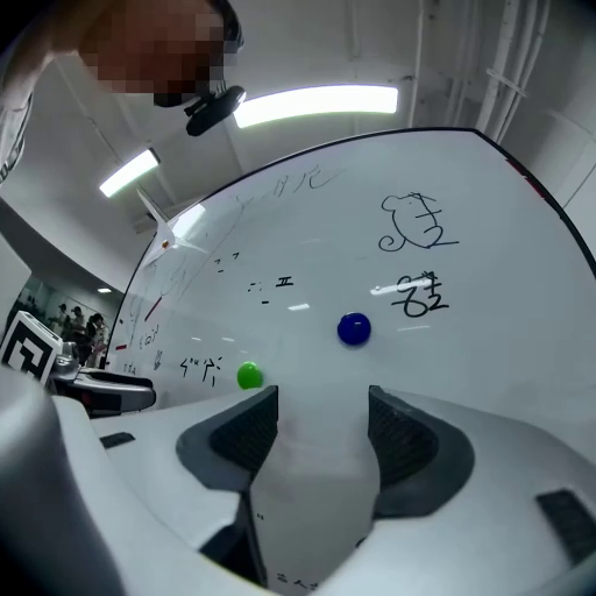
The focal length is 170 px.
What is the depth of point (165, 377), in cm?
21.2
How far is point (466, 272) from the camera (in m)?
0.14
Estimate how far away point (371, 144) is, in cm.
30.1
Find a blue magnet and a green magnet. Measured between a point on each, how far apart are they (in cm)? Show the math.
Blue magnet: at (354, 327), depth ≈ 15.2 cm
Green magnet: at (248, 375), depth ≈ 16.3 cm
Difference in the image plane ≈ 11.6 cm
Depth difference = 16.3 − 15.2 = 1.1 cm
Total distance = √(difference in the image plane² + depth difference²) = √(11.6² + 1.1²) = 11.7 cm
